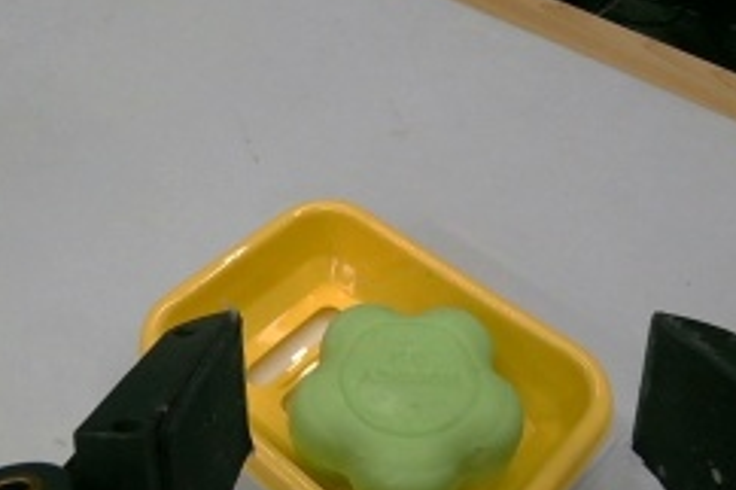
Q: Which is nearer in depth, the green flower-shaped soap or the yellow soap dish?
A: The green flower-shaped soap
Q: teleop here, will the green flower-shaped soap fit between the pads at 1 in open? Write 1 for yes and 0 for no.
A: 0
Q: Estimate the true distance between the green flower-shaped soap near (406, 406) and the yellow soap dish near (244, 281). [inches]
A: About 3.2 in
